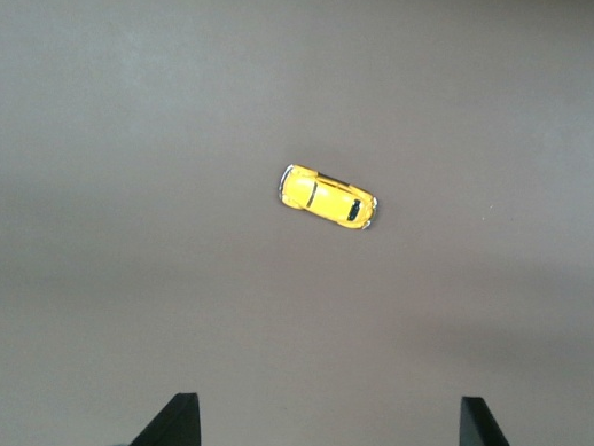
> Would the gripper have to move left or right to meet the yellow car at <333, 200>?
left
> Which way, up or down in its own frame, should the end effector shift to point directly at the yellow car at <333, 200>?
up
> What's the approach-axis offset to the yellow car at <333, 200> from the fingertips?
340 mm
